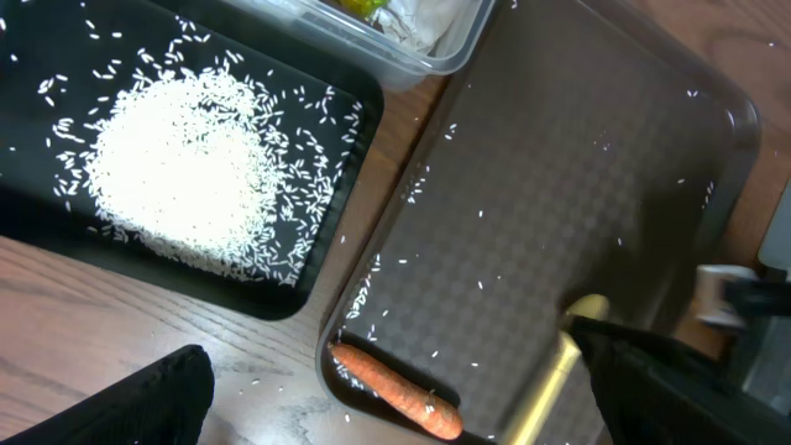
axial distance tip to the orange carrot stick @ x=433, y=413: 152mm
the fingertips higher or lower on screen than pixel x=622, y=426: higher
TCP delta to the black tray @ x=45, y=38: 241mm to the left, 66mm up, 228mm forward
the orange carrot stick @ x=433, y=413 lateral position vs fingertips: 29mm to the right
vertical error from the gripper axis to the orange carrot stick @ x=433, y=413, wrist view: 208mm down
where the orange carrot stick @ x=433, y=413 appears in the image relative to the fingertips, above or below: below
